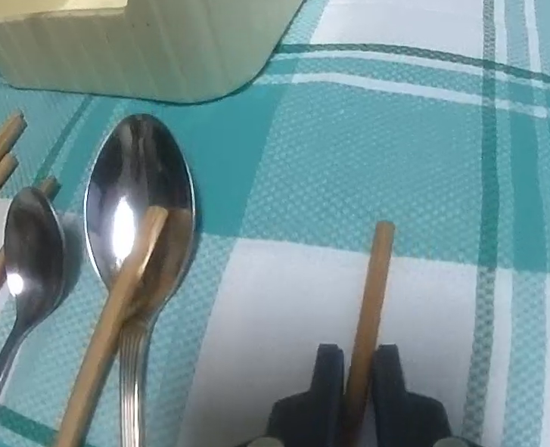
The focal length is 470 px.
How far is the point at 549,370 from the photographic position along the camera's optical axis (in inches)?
4.34

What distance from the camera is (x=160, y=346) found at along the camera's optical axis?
13.5 cm

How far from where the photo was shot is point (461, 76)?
0.17 meters

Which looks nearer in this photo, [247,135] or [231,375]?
[231,375]

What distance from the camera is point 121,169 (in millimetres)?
142

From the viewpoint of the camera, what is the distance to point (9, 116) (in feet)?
0.66

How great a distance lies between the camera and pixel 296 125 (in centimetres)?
16.9

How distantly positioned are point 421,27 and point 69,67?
15.8cm

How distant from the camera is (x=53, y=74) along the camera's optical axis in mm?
192

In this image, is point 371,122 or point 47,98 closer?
point 371,122

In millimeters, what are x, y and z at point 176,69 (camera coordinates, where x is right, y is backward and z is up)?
(-38, -166, 57)

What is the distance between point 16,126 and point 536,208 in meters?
0.22

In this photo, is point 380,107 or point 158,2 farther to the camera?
point 380,107

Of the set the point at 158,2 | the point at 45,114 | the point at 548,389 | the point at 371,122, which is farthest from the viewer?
the point at 45,114

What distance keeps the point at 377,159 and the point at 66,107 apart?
14.2 cm

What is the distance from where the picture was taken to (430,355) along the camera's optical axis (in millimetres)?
120

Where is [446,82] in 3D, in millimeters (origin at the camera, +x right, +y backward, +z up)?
(67, -171, 57)

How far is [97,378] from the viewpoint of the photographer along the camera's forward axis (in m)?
0.13

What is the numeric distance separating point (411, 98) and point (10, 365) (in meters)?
0.18

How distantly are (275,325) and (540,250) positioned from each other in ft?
0.28

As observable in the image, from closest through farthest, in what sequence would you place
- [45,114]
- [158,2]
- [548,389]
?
[548,389] → [158,2] → [45,114]

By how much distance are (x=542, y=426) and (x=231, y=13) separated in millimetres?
167

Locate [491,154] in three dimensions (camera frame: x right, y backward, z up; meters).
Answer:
(0.076, -0.150, 0.025)
